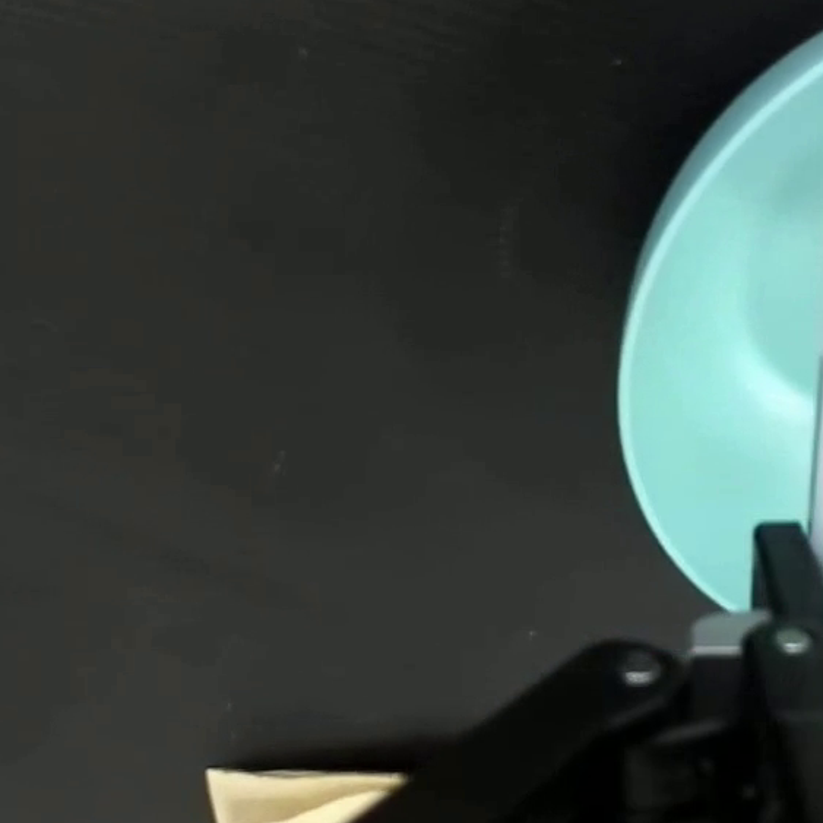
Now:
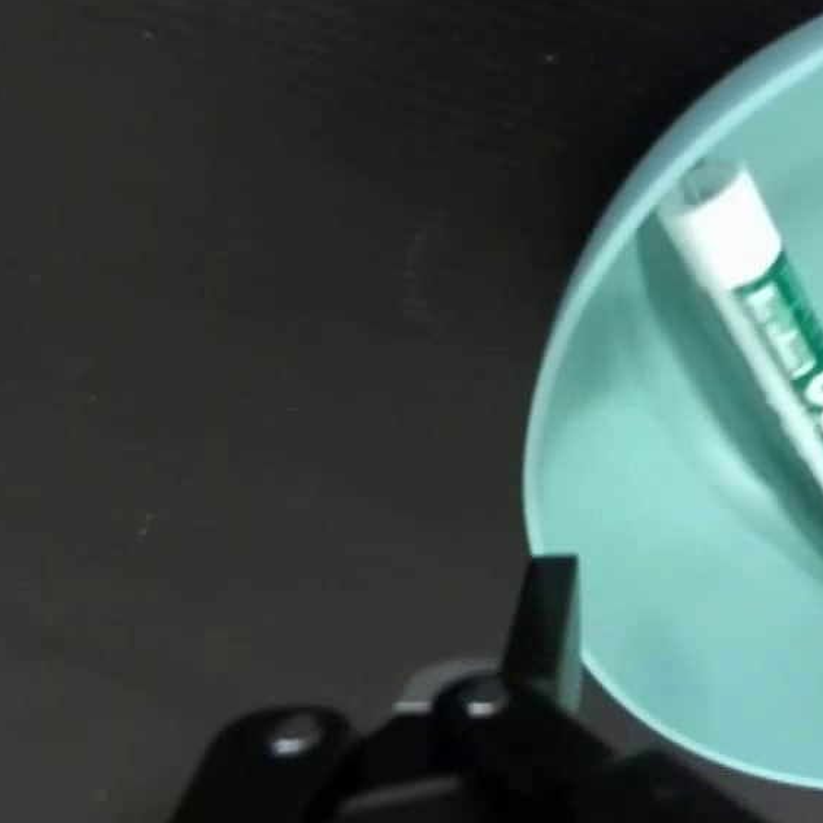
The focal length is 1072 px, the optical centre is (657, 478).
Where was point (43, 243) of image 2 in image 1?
[210, 223]
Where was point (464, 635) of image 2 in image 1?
[537, 556]
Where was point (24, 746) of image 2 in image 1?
[165, 662]
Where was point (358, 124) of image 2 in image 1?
[464, 120]
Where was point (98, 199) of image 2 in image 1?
[257, 186]
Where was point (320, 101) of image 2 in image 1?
[435, 102]
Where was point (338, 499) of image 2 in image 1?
[436, 436]
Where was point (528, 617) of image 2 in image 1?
on the gripper
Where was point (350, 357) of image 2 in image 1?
[451, 313]
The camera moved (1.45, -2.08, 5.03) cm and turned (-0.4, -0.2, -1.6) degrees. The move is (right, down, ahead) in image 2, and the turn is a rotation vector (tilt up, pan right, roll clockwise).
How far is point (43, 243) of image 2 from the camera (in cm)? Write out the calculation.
Same point in image 1: (210, 223)
Lens distortion: small
Without the rotation = (210, 223) rotated by (0.4, 0.2, 1.6) degrees = (221, 203)
Disparity in x = 221 - 43 = 178 px
Pixels from centre = 221 - 657 = -436 px
Depth = (focal length × move right - pixels from centre × move ahead) / disparity = (1072 × 1.45 - (-436) × 5.03) / 178 = (1554.4 - (-2193.08)) / 178 = 3747.48 / 178 = 21.1 cm
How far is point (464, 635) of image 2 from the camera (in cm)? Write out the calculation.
Same point in image 1: (537, 556)
Lens distortion: small
Without the rotation = (537, 556) rotated by (0.4, 0.2, 1.6) degrees = (539, 545)
Disparity in y = 545 - 635 = -90 px
Pixels from centre = 545 - 478 = 67 px
Depth = (focal length × move down - pixels from centre × move ahead) / disparity = (1072 × (-2.08) - 67 × 5.03) / (-90) = (-2229.76 - 337.01) / (-90) = -2566.77 / (-90) = 28.5 cm
